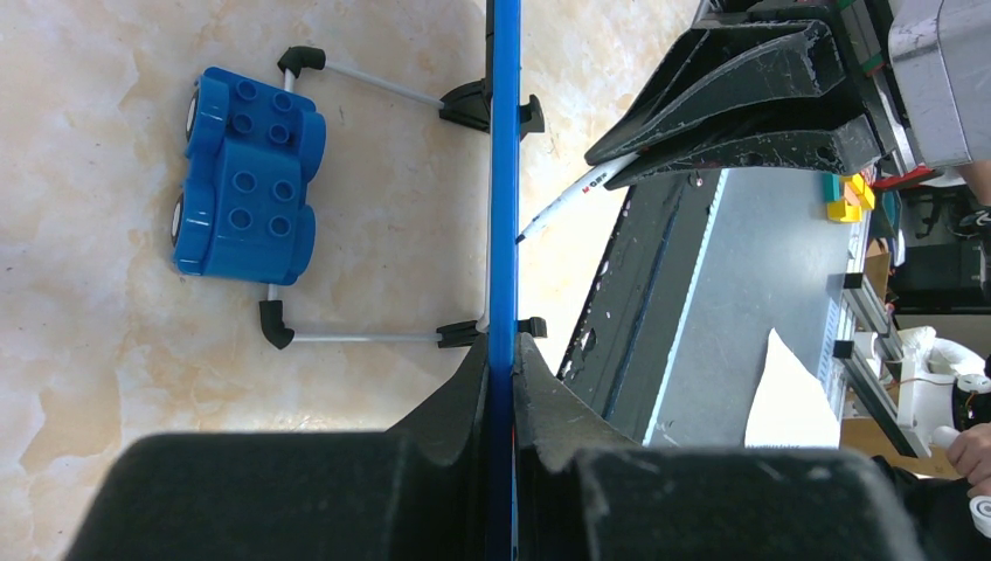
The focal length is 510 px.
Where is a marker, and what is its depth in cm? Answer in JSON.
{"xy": [593, 180], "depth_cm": 26.0}
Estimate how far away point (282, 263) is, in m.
0.23
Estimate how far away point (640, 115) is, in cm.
25.2
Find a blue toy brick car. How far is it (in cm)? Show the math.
Position in the image: (256, 127)
Opposite edges: (238, 278), (260, 83)
Size in the image = sqrt((260 - 238)^2 + (278 - 83)^2) = 196 px
Real size ≈ 9.1 cm
Distance = focal length * real size / size in the image = 510 * 9.1 / 196 = 23.7 cm
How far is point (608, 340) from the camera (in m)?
0.43
